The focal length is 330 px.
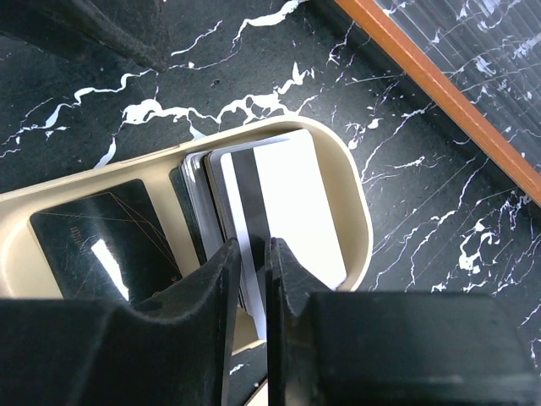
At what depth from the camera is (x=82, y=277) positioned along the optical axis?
16.5cm

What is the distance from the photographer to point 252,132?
6.16 inches

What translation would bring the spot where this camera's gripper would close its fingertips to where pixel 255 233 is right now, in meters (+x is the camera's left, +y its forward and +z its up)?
(-0.001, 0.011, 0.003)

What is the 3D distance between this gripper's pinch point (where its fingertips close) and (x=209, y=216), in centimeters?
3.4

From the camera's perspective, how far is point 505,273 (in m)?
0.272

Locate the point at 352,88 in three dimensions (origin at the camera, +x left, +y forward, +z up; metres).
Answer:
(-0.054, 0.218, 0.077)

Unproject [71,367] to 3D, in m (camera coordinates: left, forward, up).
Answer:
(0.018, 0.029, -0.014)

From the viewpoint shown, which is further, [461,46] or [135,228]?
[461,46]

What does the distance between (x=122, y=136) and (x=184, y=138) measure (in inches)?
1.28

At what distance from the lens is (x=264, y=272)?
159 millimetres

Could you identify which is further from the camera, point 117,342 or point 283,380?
point 283,380

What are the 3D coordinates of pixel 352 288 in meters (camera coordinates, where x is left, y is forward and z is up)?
(-0.043, 0.175, -0.044)

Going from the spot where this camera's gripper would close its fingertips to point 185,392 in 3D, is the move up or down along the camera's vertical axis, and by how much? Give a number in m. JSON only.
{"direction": "down", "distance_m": 0.016}

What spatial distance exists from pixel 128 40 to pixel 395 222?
0.200m

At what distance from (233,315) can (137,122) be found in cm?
11.9

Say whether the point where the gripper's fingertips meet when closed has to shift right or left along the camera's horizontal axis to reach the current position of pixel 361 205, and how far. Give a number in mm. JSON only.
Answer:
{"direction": "right", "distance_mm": 55}

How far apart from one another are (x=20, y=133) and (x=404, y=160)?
0.229 meters

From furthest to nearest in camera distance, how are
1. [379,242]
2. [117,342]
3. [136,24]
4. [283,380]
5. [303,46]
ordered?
1. [379,242]
2. [303,46]
3. [136,24]
4. [283,380]
5. [117,342]

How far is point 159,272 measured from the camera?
0.176 metres

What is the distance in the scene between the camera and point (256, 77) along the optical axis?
197 mm

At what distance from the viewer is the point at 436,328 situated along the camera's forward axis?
0.032 metres

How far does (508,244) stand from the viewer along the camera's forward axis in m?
0.272

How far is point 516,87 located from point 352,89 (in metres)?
0.153

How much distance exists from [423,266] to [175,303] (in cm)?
21.8

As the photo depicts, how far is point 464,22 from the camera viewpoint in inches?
9.63

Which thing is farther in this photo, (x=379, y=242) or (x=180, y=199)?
(x=379, y=242)

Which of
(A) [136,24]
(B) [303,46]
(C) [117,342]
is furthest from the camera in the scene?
(B) [303,46]
